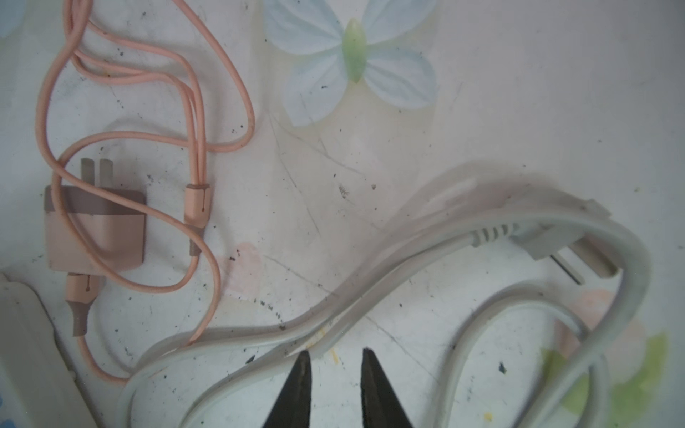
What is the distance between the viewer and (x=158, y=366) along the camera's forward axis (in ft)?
0.506

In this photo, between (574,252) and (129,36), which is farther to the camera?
(129,36)

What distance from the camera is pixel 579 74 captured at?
121 mm

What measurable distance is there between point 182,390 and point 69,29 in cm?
23.0

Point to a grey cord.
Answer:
[241,342]

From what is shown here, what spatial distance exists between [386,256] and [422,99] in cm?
8.4

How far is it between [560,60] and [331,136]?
121mm

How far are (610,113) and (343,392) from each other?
19.6 cm

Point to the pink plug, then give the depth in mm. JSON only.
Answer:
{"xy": [95, 229], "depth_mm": 131}

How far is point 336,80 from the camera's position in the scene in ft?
0.448

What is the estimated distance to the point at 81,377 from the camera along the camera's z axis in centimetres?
16.3

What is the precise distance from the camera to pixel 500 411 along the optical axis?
5.07 inches

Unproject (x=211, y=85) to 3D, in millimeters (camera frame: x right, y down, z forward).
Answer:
(-76, -81, 146)

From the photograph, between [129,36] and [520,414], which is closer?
[520,414]

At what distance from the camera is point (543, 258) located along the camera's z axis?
116 millimetres

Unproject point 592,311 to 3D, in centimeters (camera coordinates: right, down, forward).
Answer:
(13.1, 4.0, 12.2)

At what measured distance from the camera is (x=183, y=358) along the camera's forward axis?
15.3 cm

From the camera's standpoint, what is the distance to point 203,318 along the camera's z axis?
15.1 centimetres

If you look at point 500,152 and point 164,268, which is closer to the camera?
point 500,152
